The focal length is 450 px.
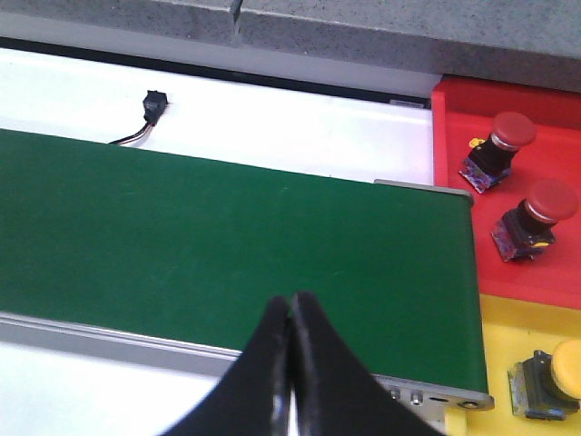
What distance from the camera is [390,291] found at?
0.307 meters

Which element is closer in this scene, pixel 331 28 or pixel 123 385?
pixel 123 385

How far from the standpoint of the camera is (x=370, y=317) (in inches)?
11.64

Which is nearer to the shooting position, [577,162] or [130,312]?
[130,312]

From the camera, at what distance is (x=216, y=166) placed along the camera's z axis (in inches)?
14.16

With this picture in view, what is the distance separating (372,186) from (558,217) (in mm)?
139

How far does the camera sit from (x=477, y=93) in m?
0.476

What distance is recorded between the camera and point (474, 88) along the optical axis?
18.61 inches

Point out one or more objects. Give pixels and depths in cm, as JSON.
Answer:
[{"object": "red tray", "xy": [458, 182], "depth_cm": 44.5}]

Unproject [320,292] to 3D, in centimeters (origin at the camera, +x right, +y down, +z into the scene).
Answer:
(2.3, 5.8, 30.4)

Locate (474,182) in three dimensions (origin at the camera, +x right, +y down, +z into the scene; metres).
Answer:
(0.181, -0.025, 0.437)

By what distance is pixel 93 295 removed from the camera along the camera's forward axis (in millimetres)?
295

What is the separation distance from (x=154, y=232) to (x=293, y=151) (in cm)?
19.3

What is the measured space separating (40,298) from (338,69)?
36.3cm

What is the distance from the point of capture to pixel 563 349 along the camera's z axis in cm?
28.1

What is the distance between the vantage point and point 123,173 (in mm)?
352

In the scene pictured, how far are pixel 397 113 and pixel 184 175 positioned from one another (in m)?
0.269

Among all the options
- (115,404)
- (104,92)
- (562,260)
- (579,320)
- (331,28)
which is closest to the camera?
(115,404)
